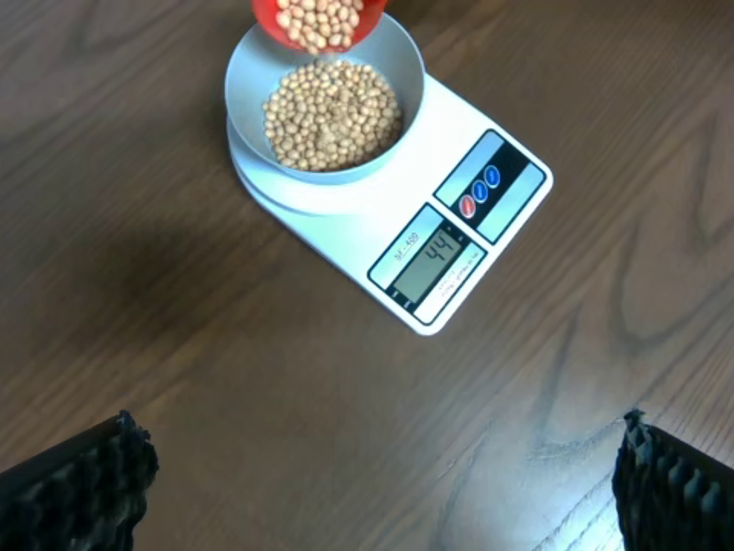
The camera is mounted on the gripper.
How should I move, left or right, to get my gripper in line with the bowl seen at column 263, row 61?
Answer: Easy: left.
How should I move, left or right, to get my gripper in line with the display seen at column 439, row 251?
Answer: Easy: right.
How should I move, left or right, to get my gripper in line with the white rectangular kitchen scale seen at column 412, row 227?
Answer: Easy: right.
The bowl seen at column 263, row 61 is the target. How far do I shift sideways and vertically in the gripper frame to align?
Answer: The gripper should go 7.9 cm left and 5.5 cm up.
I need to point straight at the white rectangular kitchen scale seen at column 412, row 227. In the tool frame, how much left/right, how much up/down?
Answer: Shift 1.8 cm right and 4.8 cm down.
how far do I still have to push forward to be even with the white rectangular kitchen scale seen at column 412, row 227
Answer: 25.0 cm.
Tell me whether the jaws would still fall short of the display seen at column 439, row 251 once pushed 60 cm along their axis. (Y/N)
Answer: N.
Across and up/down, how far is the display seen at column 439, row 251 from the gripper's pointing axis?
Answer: You'd move 3.7 cm right and 6.4 cm down.
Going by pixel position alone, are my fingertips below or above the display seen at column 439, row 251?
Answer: The fingertips appear below the display seen at column 439, row 251 in the shot.
